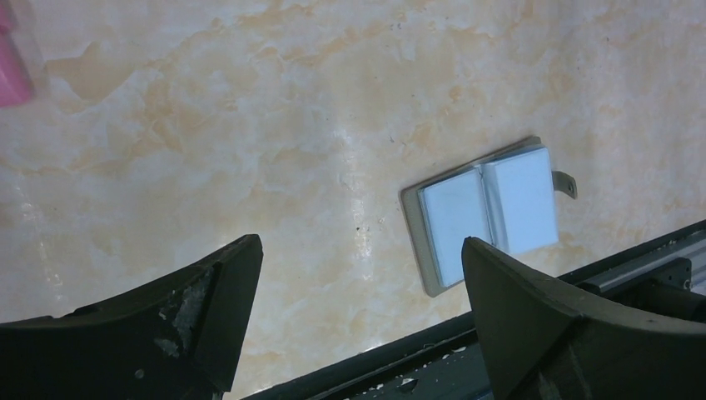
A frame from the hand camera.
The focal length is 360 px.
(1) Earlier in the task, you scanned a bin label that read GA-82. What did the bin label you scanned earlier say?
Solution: It said GA-82.
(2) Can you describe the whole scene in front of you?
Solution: My two dark gripper fingers reach in from the bottom over a glossy beige surface with a marble-like pattern. To the right of centre lies a grey-edged object with two pale bluish panels and a small tab, next to a dark rail-like structure along the lower right. Part of something pink shows at the upper left edge.
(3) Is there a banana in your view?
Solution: No, there isn't.
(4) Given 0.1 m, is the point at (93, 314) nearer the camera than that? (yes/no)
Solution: Yes.
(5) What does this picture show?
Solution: It shows a marbled beige surface seen from above, with an open grey item with pale blue-white pages or panels on it and two dark gripper fingers at the bottom.
